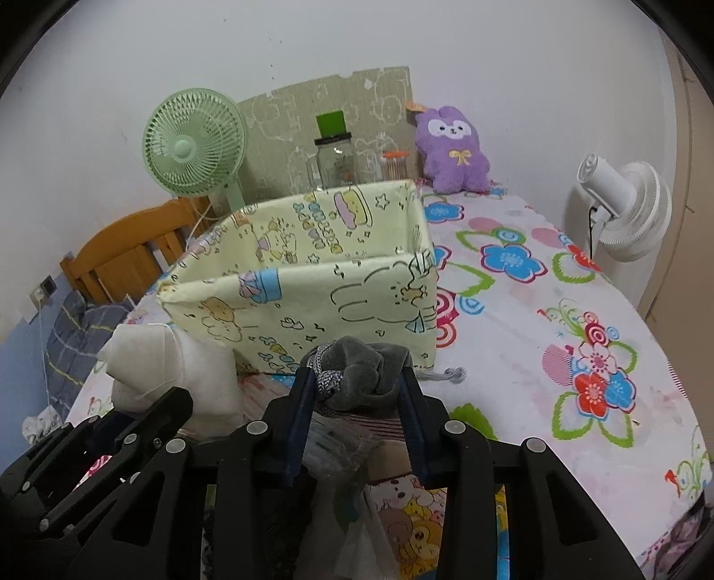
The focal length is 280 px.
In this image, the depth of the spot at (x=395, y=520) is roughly 86 mm.
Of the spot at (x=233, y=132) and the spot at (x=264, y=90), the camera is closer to the spot at (x=233, y=132).
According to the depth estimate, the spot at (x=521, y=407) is 150 mm from the camera.
